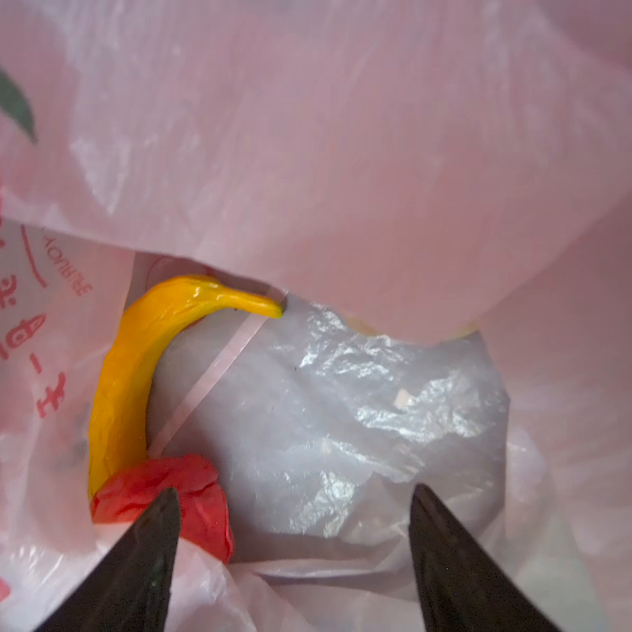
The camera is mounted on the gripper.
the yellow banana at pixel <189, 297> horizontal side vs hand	Left.
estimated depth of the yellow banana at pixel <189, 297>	8 inches.
